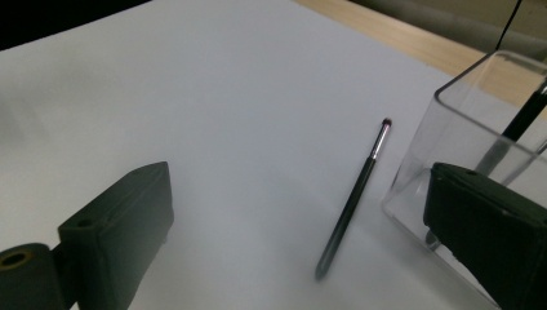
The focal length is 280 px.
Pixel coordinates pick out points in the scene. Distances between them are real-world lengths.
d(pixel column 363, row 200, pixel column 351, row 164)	33 mm
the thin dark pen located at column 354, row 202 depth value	202 mm
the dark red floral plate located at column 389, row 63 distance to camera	not in frame
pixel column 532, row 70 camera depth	136 mm
